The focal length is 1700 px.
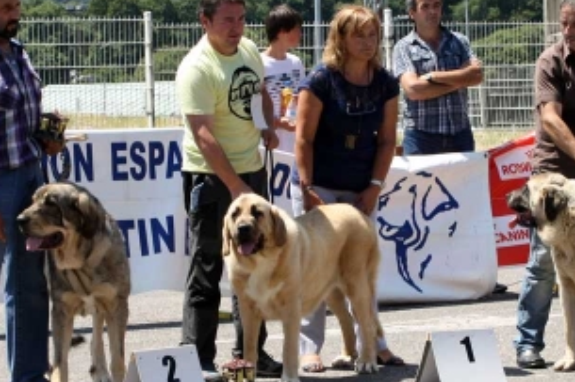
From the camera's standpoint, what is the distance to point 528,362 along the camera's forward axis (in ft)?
33.1

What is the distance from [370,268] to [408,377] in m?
0.68

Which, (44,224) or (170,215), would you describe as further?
(170,215)

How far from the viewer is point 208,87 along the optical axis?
9437 millimetres

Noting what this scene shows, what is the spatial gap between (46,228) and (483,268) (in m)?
5.89

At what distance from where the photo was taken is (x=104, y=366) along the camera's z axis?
9.50 metres

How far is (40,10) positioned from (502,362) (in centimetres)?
1650

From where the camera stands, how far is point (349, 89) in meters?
9.83

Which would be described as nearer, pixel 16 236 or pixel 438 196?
pixel 16 236

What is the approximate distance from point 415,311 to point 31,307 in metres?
4.80

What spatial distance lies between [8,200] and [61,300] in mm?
593

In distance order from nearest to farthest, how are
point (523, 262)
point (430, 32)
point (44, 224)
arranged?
point (44, 224) → point (430, 32) → point (523, 262)

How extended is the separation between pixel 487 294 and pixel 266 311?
16.8 feet

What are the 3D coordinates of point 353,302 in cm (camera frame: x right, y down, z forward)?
(38, 64, 978)

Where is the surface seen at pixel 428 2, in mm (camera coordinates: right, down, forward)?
(983, -1312, 11809)

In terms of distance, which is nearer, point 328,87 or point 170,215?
point 328,87

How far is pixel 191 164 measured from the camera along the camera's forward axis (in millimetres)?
9649

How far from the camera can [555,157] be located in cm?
1009

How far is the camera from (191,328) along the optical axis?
9.70 meters

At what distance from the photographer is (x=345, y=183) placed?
9.98m

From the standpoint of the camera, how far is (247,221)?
879cm

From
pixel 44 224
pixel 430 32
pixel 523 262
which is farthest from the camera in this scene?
pixel 523 262

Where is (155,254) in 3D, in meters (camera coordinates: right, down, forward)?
(-1.01, 0.49, 13.06)
